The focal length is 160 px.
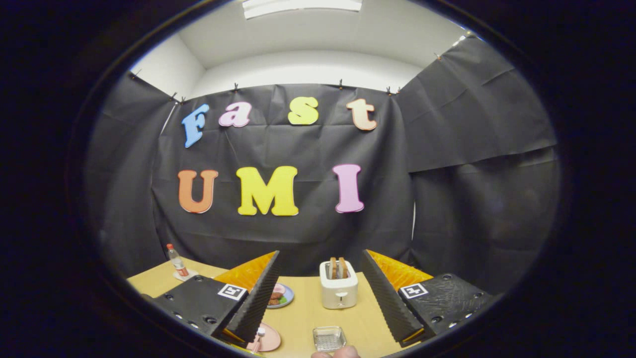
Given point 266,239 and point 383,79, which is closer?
point 266,239

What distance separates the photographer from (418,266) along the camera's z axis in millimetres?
694

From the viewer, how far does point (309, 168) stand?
89.7cm

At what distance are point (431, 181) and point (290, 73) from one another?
52.48 inches

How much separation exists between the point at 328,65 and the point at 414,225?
1.59 metres

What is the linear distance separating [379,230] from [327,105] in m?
0.97

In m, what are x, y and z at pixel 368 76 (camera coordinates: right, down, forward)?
(0.403, -1.055, 1.052)

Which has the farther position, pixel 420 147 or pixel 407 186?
pixel 407 186

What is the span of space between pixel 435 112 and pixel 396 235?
824 millimetres

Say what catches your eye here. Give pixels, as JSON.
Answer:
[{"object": "wire cutlery holder", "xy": [329, 338]}, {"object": "pink plate", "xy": [271, 339]}]

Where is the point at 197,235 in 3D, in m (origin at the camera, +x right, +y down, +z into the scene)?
(-0.772, 0.382, 0.699)

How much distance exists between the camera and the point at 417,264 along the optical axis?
710 millimetres

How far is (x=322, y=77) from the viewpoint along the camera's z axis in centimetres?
100.6

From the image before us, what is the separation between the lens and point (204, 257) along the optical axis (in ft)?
2.22

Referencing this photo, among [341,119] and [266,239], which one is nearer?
[266,239]

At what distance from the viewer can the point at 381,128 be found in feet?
3.02

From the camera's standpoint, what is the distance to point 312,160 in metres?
0.91

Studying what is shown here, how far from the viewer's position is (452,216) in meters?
0.53
